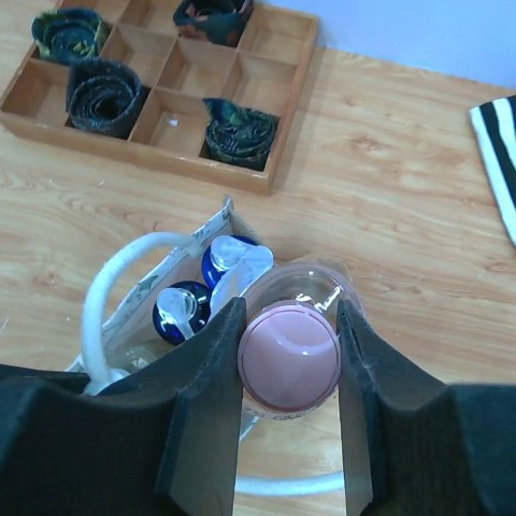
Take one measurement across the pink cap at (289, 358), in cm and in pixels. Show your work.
Real span ≈ 3.0 cm
Opposite edges: (289, 303), (289, 411)
Apparent span = 411 − 303 = 108 px
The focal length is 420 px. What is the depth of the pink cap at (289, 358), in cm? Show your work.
Depth = focal length × real span / apparent span = 420 × 3.0 / 108 = 11.7 cm
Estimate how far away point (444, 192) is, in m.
0.55
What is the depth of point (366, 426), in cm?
6.9
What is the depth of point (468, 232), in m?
0.53
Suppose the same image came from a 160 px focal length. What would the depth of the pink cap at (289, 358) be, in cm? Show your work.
Depth = focal length × real span / apparent span = 160 × 3.0 / 108 = 4.4 cm
